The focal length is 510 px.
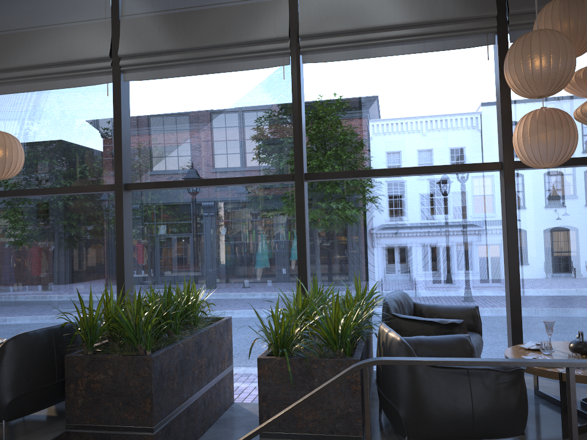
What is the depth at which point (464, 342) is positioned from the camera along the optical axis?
374 cm

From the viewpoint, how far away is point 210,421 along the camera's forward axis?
15.4 ft

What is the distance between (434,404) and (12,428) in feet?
10.1

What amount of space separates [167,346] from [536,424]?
2738 millimetres

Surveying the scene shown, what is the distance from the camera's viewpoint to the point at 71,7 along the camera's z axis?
19.4 feet

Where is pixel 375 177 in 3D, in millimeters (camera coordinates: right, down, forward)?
(863, -442, 5335)

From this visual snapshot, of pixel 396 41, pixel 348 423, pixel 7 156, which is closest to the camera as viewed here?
pixel 348 423

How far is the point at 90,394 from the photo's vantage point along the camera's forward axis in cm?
371

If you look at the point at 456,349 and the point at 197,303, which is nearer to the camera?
the point at 456,349

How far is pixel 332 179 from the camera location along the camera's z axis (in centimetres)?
531

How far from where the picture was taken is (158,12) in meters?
5.70

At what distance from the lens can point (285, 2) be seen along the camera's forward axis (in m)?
5.41

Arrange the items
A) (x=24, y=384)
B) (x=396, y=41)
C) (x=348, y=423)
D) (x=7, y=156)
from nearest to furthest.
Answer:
(x=348, y=423)
(x=24, y=384)
(x=7, y=156)
(x=396, y=41)

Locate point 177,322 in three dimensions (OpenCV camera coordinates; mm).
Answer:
(-984, 867, 4309)

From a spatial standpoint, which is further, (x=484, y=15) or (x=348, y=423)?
(x=484, y=15)

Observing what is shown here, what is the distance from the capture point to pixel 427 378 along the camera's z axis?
295cm

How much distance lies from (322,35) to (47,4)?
3327mm

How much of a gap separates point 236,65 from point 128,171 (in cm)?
173

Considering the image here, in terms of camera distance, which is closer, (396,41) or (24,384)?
(24,384)

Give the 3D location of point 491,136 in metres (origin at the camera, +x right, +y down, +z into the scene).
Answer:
(8.28, -3.51, 21.25)

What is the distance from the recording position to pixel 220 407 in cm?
498

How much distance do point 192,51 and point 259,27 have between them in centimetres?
79

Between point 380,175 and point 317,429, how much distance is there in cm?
270
